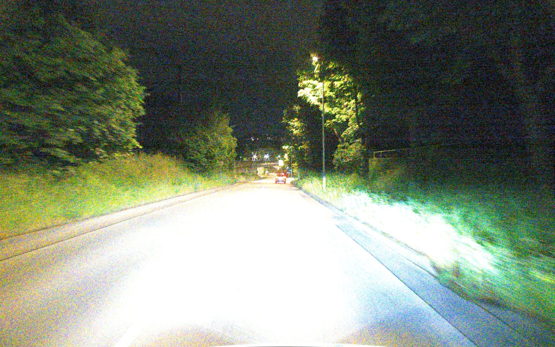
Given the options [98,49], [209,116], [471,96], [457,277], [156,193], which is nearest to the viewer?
[457,277]

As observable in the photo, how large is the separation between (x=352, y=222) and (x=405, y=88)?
5141mm

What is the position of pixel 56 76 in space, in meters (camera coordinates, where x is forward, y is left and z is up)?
(13.16, 6.37, 2.54)

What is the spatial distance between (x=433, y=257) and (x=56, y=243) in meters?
7.72

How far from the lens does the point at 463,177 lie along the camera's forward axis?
12420mm

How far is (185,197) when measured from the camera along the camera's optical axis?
1041 inches

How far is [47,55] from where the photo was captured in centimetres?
1432

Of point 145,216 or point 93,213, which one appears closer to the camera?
point 93,213

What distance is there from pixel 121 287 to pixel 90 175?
13.7m

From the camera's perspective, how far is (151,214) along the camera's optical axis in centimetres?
1674

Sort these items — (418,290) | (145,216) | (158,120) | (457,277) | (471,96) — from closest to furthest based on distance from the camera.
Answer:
(418,290), (457,277), (145,216), (471,96), (158,120)

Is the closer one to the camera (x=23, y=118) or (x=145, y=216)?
(x=23, y=118)

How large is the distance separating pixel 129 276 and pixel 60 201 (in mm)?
8592

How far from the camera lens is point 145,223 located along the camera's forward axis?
45.5 feet

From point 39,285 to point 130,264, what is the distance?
65.2 inches

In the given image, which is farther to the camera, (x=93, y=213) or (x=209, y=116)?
(x=209, y=116)

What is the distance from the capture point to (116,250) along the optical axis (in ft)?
29.4

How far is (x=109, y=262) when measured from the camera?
7.76 metres

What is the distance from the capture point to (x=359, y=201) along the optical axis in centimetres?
1487

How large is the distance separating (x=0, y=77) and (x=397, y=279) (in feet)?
45.0

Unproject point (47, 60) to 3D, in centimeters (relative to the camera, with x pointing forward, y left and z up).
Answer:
(1292, 648, 290)

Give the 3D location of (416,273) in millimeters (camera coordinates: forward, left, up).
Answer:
(7061, -2031, -1485)

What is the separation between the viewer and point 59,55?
13.7 m
